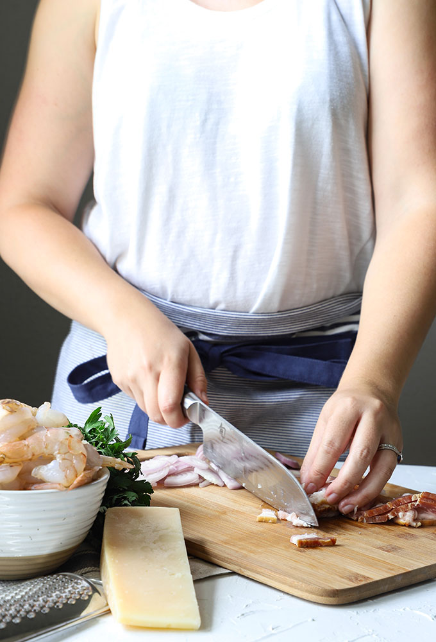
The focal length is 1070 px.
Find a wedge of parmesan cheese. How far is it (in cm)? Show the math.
Position in the image: (148, 568)
Edges: (127, 506), (166, 627)
Apparent size = √((166 - 127)² + (627 - 506)²) = 127 px
Real size ≈ 10.4 cm
Depth = focal length × real size / apparent size = 1070 × 10.4 / 127 = 87.6 cm
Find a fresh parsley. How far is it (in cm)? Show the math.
Position in the image: (117, 479)
Edges: (99, 407), (99, 544)
Apparent size = 544 - 407 = 137 px
Real size ≈ 13.3 cm
Depth = focal length × real size / apparent size = 1070 × 13.3 / 137 = 103.9 cm
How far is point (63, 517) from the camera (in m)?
0.871
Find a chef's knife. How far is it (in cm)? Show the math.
Position in the image: (247, 461)
Edges: (182, 402), (317, 524)
Apparent size = √((317 - 182)² + (524 - 402)²) = 182 px
Real size ≈ 18.9 cm
Depth = focal length × real size / apparent size = 1070 × 18.9 / 182 = 111.1 cm
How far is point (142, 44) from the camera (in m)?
1.296
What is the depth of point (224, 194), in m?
1.301
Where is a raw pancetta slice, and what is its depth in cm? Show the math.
Position in the image: (312, 540)
Edges: (290, 540), (335, 540)
Apparent size = 335 - 290 = 45 px
Real size ≈ 4.2 cm
Depth = focal length × real size / apparent size = 1070 × 4.2 / 45 = 99.9 cm
